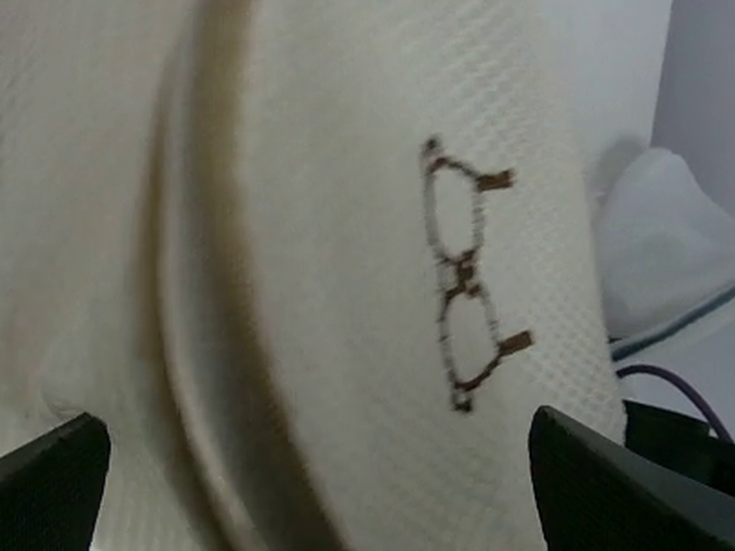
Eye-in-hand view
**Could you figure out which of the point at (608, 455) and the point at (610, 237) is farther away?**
the point at (610, 237)

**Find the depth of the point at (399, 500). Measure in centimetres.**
~12.3 centimeters

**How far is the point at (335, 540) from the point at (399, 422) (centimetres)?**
~2.6 centimeters

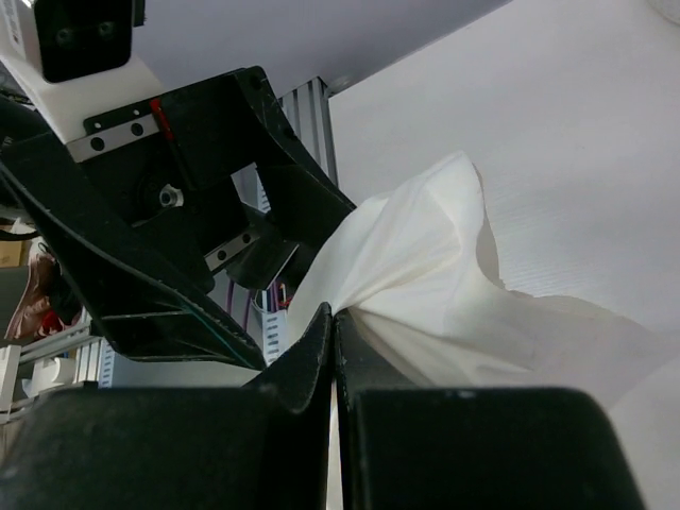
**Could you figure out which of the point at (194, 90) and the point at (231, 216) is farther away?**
the point at (231, 216)

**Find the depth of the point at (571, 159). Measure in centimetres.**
~42.1 centimeters

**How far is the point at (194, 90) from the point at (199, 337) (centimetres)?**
~12.4 centimeters

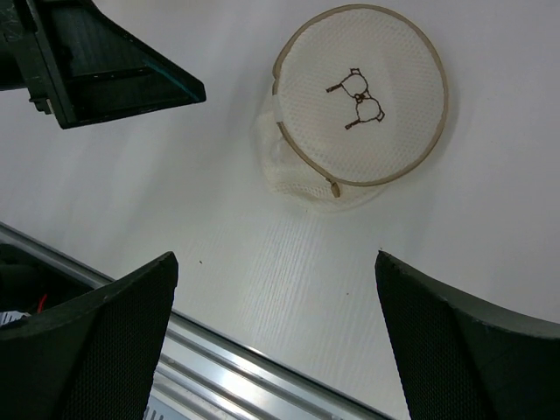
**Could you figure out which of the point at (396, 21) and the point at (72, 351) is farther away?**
the point at (396, 21)

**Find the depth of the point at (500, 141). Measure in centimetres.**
~32.1 centimeters

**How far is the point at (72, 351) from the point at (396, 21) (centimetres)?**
~34.2 centimeters

